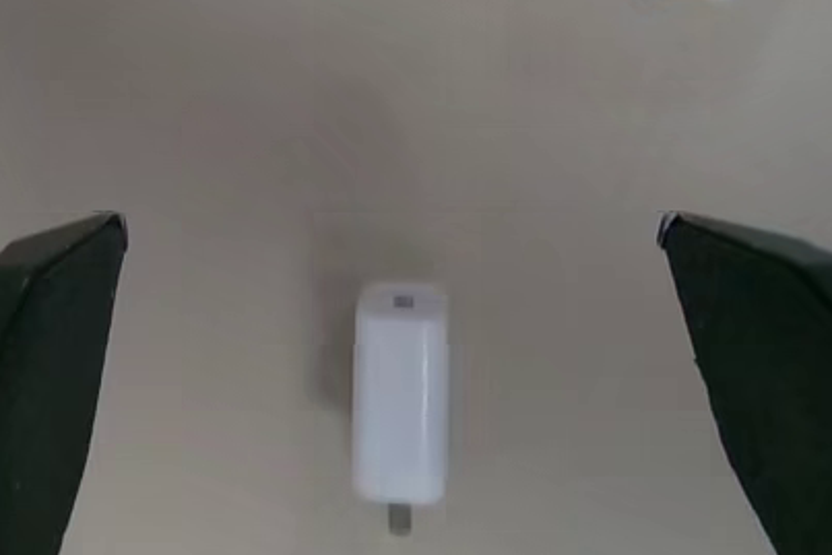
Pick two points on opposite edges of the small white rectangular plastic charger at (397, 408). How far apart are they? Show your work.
True size ≈ 2.2 cm
Endpoints: (352, 408), (449, 408)
Size in pixels = 449 - 352 = 97 px
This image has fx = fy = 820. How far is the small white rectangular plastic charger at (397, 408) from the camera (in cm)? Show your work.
Depth = focal length × true size / size in pixels = 820 × 2.2 / 97 = 18.6 cm
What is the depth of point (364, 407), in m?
0.185
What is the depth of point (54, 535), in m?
0.077
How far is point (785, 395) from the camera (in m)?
0.078
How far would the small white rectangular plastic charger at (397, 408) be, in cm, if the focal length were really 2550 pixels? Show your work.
Depth = focal length × true size / size in pixels = 2550 × 2.2 / 97 = 57.8 cm
